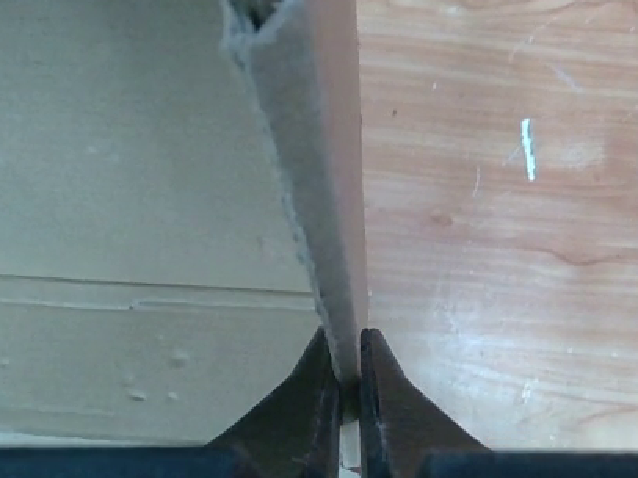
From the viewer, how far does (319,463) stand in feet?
0.235

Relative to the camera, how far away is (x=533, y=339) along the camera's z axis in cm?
25.5

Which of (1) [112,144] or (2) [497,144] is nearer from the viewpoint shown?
(1) [112,144]

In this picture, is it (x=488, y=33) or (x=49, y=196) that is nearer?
(x=49, y=196)

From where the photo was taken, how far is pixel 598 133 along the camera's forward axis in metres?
0.254

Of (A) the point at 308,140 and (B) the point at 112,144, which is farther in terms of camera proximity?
(B) the point at 112,144

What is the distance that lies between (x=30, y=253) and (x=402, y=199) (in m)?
0.143

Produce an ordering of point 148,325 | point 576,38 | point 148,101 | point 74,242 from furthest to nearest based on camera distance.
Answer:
point 576,38, point 148,325, point 74,242, point 148,101

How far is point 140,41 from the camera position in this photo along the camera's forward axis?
0.119 meters

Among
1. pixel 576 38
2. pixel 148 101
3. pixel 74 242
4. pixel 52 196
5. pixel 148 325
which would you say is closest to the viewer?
pixel 148 101

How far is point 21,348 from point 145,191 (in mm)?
97

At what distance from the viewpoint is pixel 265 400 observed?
0.098 meters

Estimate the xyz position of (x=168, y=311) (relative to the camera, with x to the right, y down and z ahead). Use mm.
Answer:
(-54, 26, 223)

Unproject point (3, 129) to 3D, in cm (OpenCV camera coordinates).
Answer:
(-7.4, -2.6, 14.8)

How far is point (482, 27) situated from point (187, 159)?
0.162m

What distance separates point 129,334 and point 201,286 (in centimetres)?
3.1

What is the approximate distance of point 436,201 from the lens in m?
0.258

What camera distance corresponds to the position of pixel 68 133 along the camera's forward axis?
0.147 m

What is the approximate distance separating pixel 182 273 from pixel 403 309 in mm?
96

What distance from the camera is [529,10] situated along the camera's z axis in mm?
256

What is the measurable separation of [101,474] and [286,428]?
5.4 cm

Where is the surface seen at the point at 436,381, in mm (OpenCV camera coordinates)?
(50, 61, 257)

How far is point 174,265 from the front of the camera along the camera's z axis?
209 millimetres
